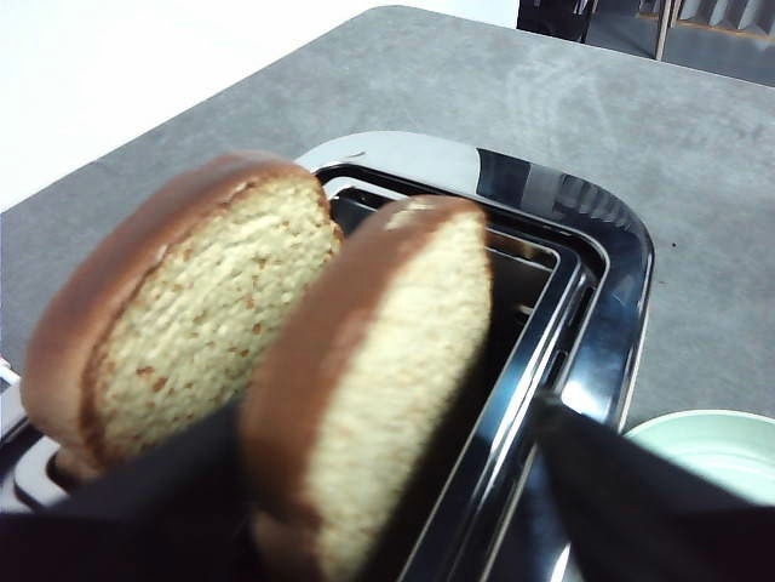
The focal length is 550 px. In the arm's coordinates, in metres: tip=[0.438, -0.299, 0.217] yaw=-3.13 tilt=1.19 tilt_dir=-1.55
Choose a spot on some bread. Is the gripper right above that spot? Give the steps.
Bread: pixel (359, 378)
Spot straight below the gripper: (395, 403)
Error right in the image ≈ -0.006 m
Error up in the image ≈ -0.008 m, after correcting for the viewing angle (in raw pixels, the point is above the landing spot)
Image right, in the arm's axes = (cos(yaw), sin(yaw)) = (cos(-3.13), sin(-3.13)) = (-1.000, -0.012)
Image up, in the arm's axes = (-sin(yaw), cos(yaw)) = (0.012, -1.000)
Move = error right × image right + error up × image up = -0.006 × (-1.000, -0.012) + (-0.008) × (0.012, -1.000) = (0.006, 0.008) m
New position = tip + move = (0.438, -0.299) + (0.006, 0.008) = (0.444, -0.291) m
Distance to move = √(0.006² + 0.008²) = 0.010 m
Lined up (within 0.02 m)? 0.010 < 0.02, so yes
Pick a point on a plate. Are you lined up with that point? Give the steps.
Plate: pixel (724, 448)
Spot straight below the gripper: (395, 403)
Error right in the image ≈ 0.191 m
Error up in the image ≈ 0.102 m, after correcting for the viewing angle (in raw pixels, the point is below the landing spot)
Image right, in the arm's axes = (cos(yaw), sin(yaw)) = (cos(-3.13), sin(-3.13)) = (-1.000, -0.012)
Image up, in the arm's axes = (-sin(yaw), cos(yaw)) = (0.012, -1.000)
Move = error right × image right + error up × image up = 0.191 × (-1.000, -0.012) + 0.102 × (0.012, -1.000) = (-0.190, -0.104) m
New position = tip + move = (0.438, -0.299) + (-0.190, -0.104) = (0.248, -0.403) m
Distance to move = √((-0.190)² + (-0.104)²) = 0.217 m
Lined up (within 0.02 m)? 0.217 ≥ 0.02, so no
